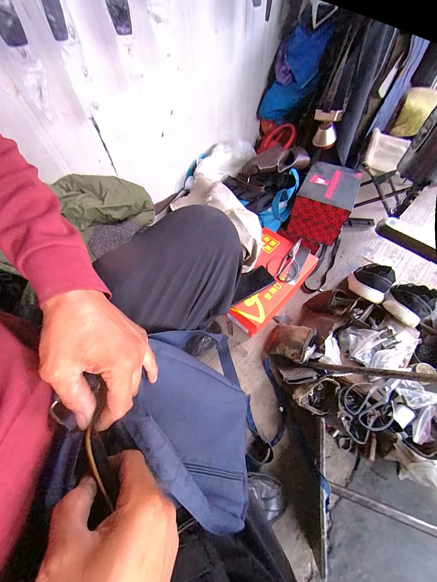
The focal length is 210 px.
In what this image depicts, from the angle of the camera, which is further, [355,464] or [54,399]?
[355,464]

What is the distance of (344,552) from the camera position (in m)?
0.433

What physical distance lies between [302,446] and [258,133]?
1186mm

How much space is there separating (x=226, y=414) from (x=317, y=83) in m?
0.970

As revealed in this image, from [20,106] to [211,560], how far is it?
0.691 meters

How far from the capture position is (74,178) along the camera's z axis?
46.8 cm

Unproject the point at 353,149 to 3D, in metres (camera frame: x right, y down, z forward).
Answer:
(0.449, -0.472, 0.702)

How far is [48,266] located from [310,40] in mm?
1031

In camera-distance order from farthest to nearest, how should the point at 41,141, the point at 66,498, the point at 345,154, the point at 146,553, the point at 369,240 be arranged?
1. the point at 369,240
2. the point at 345,154
3. the point at 41,141
4. the point at 66,498
5. the point at 146,553

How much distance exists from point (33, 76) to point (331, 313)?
2.566ft

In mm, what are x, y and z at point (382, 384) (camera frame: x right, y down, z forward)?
(384, 221, 495)

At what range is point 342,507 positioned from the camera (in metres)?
0.463

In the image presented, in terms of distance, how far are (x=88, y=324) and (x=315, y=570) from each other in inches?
26.21

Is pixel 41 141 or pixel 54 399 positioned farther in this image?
pixel 41 141

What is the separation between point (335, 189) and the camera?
0.625 meters

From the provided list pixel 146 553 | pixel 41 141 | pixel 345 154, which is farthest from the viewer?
pixel 345 154

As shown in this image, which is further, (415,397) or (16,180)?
(415,397)

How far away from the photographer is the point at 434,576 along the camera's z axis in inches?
15.63

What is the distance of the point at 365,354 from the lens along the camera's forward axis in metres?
0.514

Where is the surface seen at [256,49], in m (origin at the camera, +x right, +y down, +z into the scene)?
(0.110, -0.691, 0.603)

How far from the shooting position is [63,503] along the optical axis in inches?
6.00

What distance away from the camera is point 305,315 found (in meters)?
0.674

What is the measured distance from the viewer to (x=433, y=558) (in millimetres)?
405
